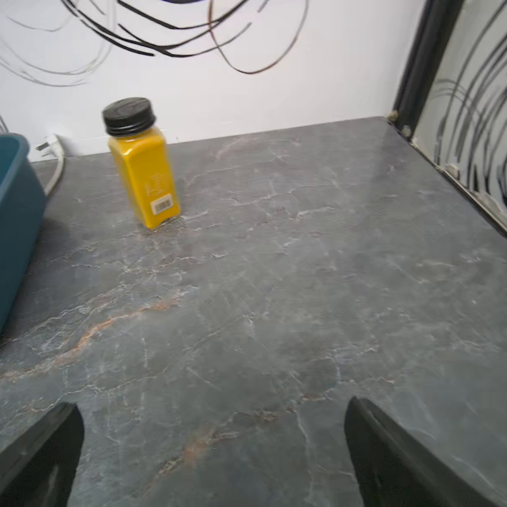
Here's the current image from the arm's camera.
I need to point straight at the yellow jar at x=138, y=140. How much left/right, how much up/down? Measure in meters. Round it. 0.06 m to the left, then 0.06 m up
how far is the yellow jar in front of gripper along the direction its pointing
Measure in meters. Round it. approximately 0.19 m
